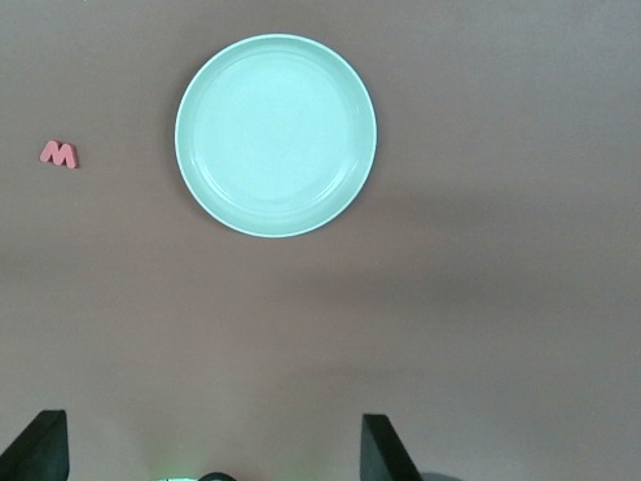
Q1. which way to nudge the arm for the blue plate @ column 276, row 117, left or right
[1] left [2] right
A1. 2

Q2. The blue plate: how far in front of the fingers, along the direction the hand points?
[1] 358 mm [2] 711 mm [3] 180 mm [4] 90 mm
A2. 1

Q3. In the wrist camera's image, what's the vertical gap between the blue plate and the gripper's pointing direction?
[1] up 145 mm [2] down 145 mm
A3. 1

